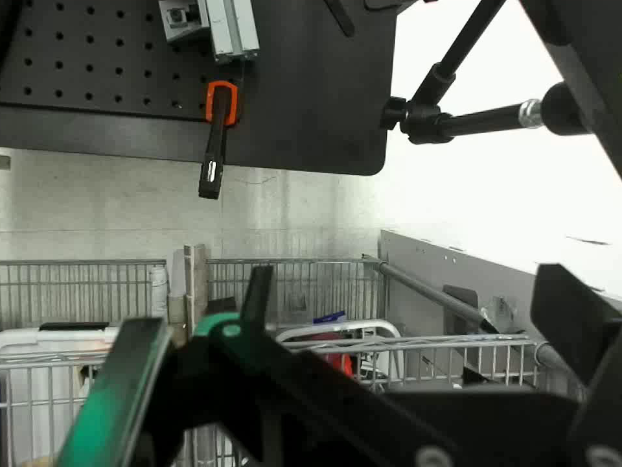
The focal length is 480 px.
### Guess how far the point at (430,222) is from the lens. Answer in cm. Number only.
129.3

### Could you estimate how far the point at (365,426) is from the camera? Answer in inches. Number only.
3.0

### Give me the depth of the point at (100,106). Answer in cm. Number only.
43.9

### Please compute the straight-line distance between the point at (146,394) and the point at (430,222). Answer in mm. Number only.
1255

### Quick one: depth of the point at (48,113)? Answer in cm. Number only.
43.8

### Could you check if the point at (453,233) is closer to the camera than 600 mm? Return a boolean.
False

